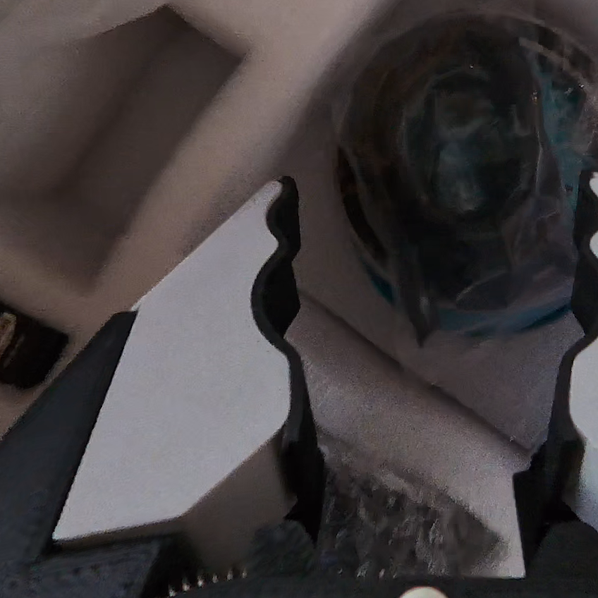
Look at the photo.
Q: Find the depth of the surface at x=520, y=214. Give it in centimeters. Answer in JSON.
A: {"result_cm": 14.2}
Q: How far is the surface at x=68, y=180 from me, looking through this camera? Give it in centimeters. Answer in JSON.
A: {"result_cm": 20.1}
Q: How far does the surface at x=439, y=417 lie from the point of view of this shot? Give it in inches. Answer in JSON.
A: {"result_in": 6.2}
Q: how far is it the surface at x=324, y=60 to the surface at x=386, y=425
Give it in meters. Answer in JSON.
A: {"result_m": 0.093}
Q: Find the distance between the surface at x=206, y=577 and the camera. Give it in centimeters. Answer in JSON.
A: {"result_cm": 7.6}
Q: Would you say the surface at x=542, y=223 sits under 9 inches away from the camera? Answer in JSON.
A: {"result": true}
